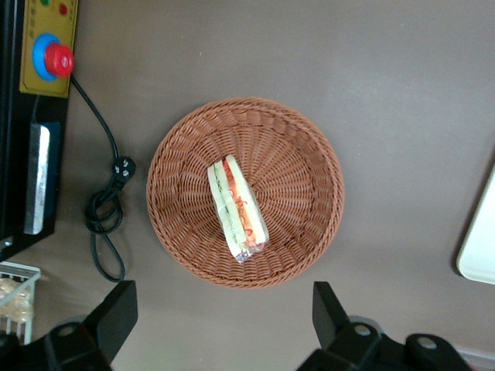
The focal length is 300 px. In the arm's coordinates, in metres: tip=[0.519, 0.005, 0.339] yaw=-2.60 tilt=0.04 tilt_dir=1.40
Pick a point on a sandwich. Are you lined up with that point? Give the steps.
Sandwich: pixel (235, 208)
Going straight down, the gripper lands at: (244, 190)
Error right in the picture ~ -0.012 m
Error up in the picture ~ -0.022 m
Picture right, in the arm's axes = (cos(yaw), sin(yaw)) = (cos(-2.60), sin(-2.60)) = (-0.857, -0.516)
Picture up, in the arm's axes = (-sin(yaw), cos(yaw)) = (0.516, -0.857)
Move = error right * picture right + error up * picture up = -0.012 * (-0.857, -0.516) + (-0.022) * (0.516, -0.857) = (-0.001, 0.025) m
New position = tip + move = (0.519, 0.005) + (-0.001, 0.025) = (0.518, 0.030) m
Length of the move = sqrt((-0.001)**2 + 0.025**2) = 0.025 m
Lined up (within 0.02 m)? 0.025 >= 0.02, so no
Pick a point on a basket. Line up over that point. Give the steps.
Basket: pixel (302, 154)
Going straight down, the gripper lands at: (244, 190)
Error right in the picture ~ 0.088 m
Error up in the picture ~ 0.046 m
Picture right, in the arm's axes = (cos(yaw), sin(yaw)) = (cos(-2.60), sin(-2.60)) = (-0.857, -0.516)
Picture up, in the arm's axes = (-sin(yaw), cos(yaw)) = (0.516, -0.857)
Move = error right * picture right + error up * picture up = 0.088 * (-0.857, -0.516) + 0.046 * (0.516, -0.857) = (-0.052, -0.085) m
New position = tip + move = (0.519, 0.005) + (-0.052, -0.085) = (0.467, -0.080) m
Length of the move = sqrt((-0.052)**2 + (-0.085)**2) = 0.100 m
Lined up already (within 0.02 m)? 0.100 >= 0.02, so no
